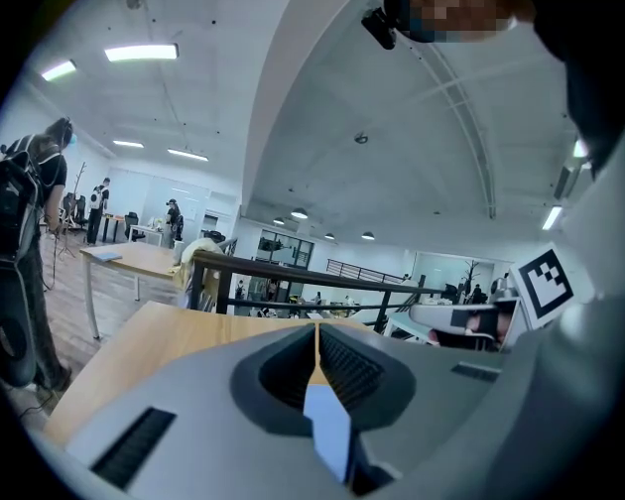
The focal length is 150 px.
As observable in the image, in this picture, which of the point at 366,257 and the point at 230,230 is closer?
the point at 230,230

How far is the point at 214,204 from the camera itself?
14.043ft

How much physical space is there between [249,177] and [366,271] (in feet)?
18.393

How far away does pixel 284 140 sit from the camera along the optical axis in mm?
2894

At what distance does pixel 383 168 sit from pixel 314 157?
5.402ft

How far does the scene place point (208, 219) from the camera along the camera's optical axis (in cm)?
428.1

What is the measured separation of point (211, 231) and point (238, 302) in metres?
3.211

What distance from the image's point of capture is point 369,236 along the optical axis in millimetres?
5612

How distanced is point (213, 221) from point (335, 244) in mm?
5469

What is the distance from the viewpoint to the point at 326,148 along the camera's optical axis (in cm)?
290.1

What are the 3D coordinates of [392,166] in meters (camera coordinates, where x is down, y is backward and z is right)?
(-1.886, -2.847, 1.783)

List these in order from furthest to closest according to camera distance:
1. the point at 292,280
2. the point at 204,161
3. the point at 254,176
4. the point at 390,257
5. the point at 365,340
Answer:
the point at 390,257 > the point at 204,161 > the point at 254,176 > the point at 292,280 > the point at 365,340

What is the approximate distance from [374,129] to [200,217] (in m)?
5.028

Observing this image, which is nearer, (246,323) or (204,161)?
(246,323)

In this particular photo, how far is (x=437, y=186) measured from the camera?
2834 mm

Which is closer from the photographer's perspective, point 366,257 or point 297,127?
point 297,127

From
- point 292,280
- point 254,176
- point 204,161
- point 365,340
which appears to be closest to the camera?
point 365,340

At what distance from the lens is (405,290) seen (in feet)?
4.659

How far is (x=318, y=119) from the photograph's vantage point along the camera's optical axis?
2219 mm

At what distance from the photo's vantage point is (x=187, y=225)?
146.98 inches

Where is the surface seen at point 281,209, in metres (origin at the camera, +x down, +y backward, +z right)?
(-1.791, -6.435, -1.392)

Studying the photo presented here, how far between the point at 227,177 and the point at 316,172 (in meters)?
2.951

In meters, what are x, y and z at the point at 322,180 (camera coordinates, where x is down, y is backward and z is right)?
(-2.066, -4.148, 0.303)
